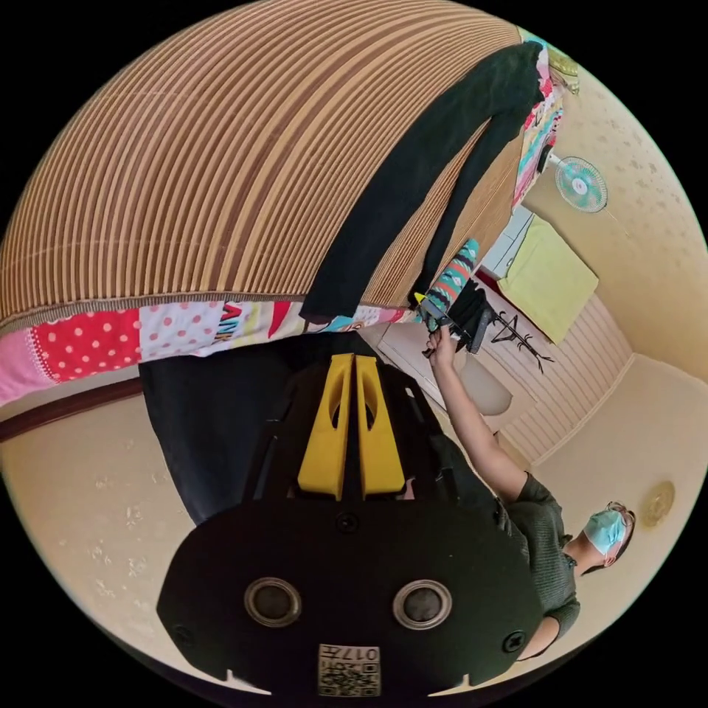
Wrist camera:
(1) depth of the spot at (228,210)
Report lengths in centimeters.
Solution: 11.8 centimeters
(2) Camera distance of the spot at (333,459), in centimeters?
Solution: 6.8 centimeters
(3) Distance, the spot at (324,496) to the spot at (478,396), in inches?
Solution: 98.1 inches
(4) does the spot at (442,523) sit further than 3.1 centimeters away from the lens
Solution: Yes
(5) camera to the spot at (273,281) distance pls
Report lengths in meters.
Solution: 0.209 meters
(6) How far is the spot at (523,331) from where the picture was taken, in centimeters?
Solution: 170.4 centimeters
